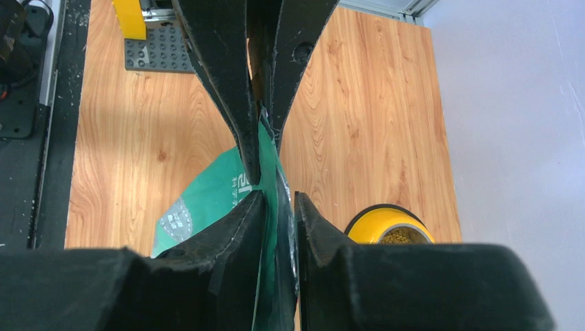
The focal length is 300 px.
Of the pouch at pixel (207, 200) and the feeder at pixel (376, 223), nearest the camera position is the pouch.
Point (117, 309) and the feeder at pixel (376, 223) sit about 0.53m from each other.
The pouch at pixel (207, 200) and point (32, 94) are 0.38m apart.
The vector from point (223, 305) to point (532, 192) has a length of 0.61m.
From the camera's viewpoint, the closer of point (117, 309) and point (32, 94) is point (117, 309).
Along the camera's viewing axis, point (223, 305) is 0.07m out.
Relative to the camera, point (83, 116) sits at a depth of 0.43m.
